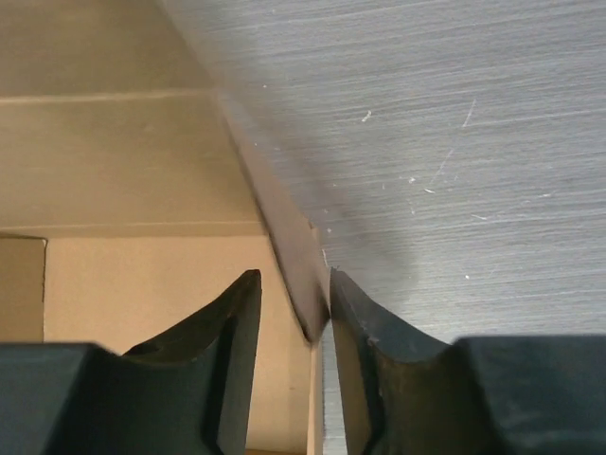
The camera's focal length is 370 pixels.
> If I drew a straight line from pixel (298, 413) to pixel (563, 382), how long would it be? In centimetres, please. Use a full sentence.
The estimated distance from pixel (563, 382) to pixel (298, 413) is 31.0 cm.
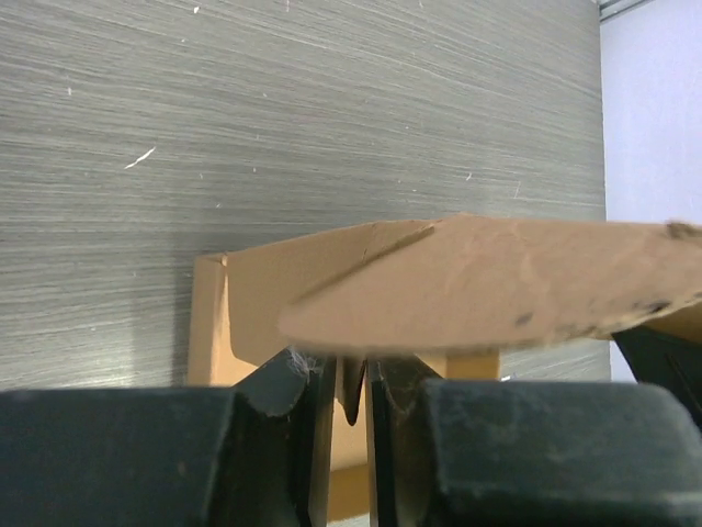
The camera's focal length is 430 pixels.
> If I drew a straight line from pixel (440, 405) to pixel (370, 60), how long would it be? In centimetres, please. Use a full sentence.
The estimated distance from pixel (370, 60) to pixel (440, 405) is 42.9 cm.
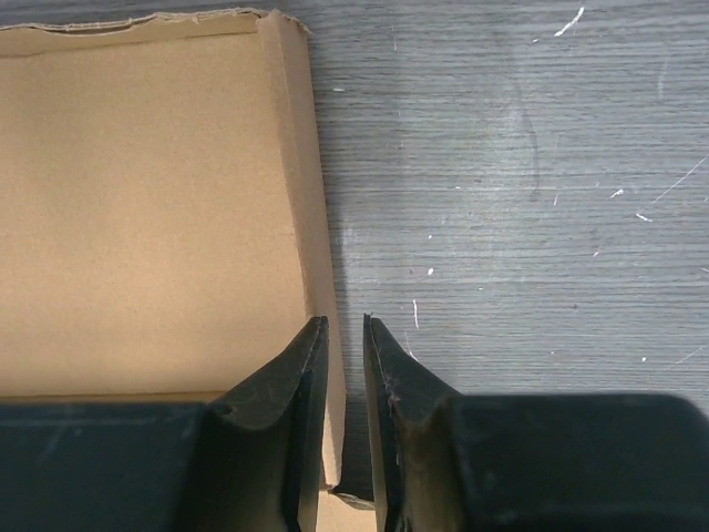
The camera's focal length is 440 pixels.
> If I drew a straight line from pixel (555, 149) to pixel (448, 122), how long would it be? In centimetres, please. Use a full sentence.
The estimated distance from pixel (448, 122) to pixel (555, 149) is 4.6 cm.
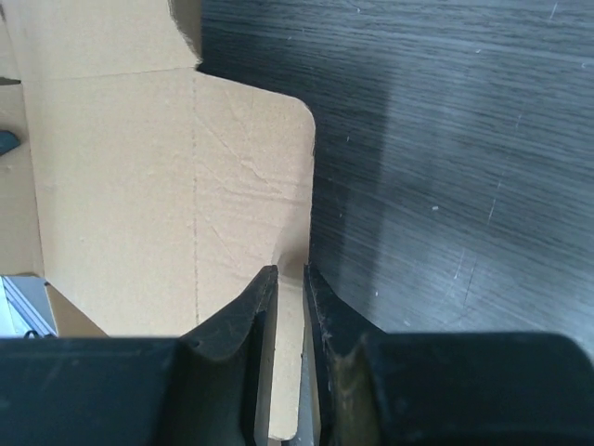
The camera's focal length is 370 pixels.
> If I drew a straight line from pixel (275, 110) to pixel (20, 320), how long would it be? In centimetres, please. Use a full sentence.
The estimated distance from pixel (20, 320) to pixel (275, 110) is 81.1 cm.
